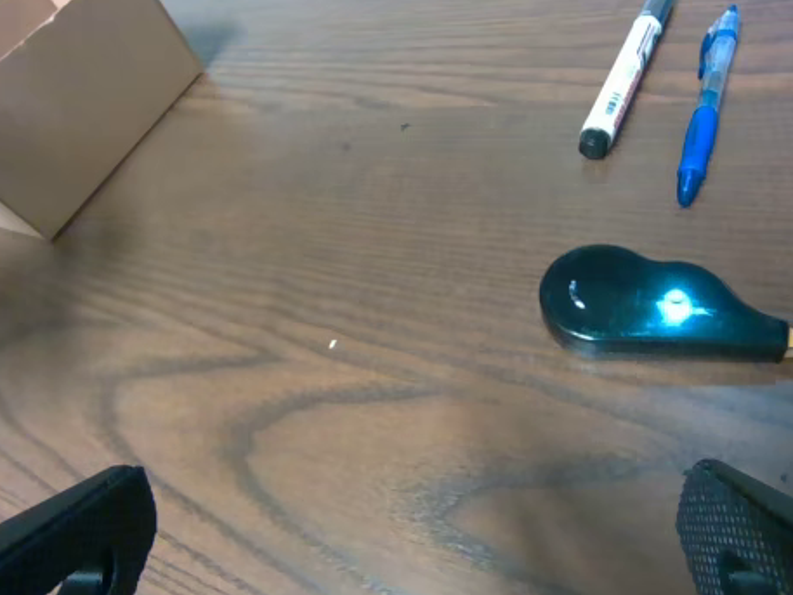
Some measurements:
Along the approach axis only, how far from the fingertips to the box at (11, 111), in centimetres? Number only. 29.4
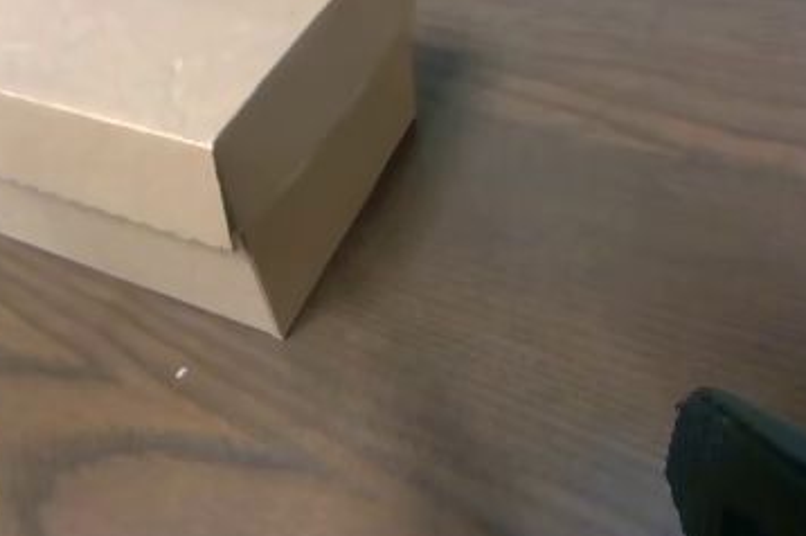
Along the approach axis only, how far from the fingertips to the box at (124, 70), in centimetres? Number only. 14.9
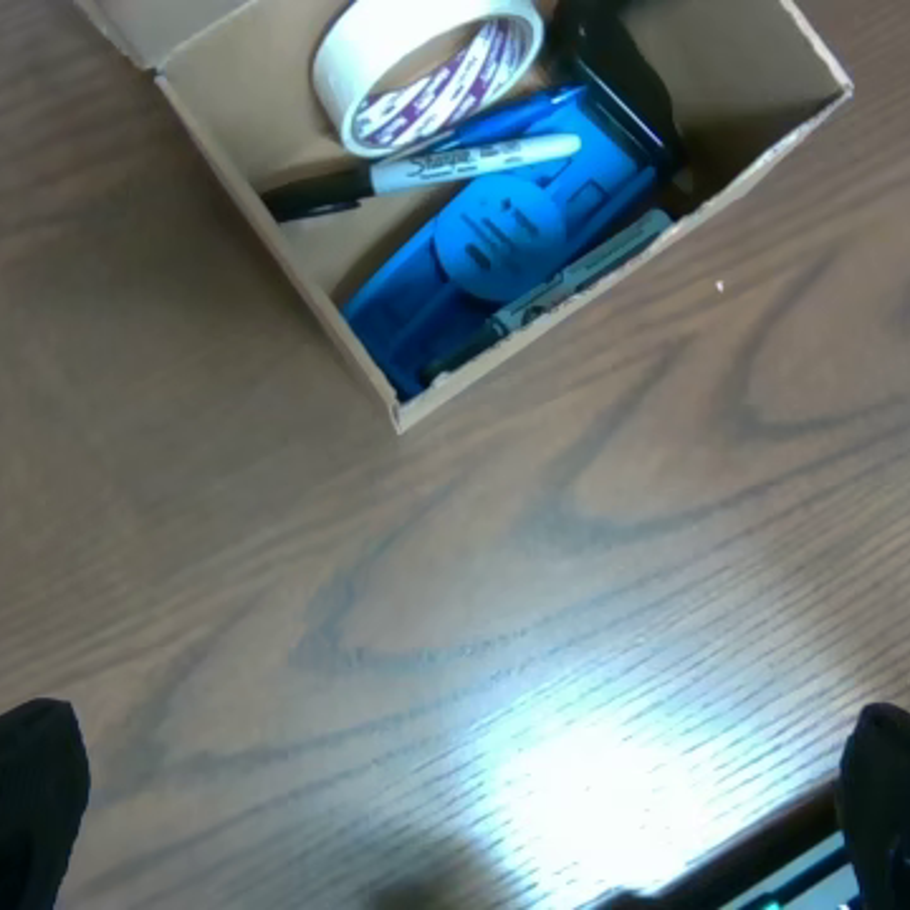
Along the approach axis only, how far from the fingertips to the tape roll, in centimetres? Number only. 28.7
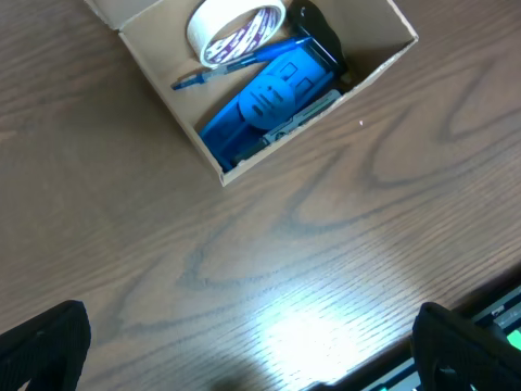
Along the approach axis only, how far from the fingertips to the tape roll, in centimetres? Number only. 29.3
